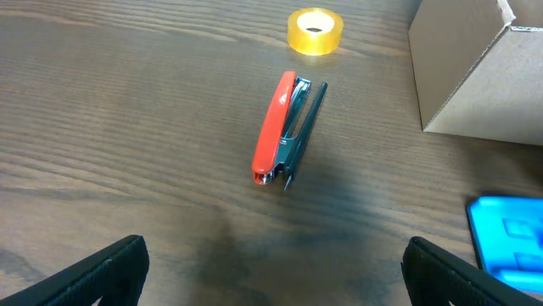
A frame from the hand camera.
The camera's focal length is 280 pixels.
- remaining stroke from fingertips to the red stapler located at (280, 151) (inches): 4.2
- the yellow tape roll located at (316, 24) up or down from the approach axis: up
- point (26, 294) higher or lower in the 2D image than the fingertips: lower
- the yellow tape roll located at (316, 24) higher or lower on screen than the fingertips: higher
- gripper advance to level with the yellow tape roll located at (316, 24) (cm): 24.1
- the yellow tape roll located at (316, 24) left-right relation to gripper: right
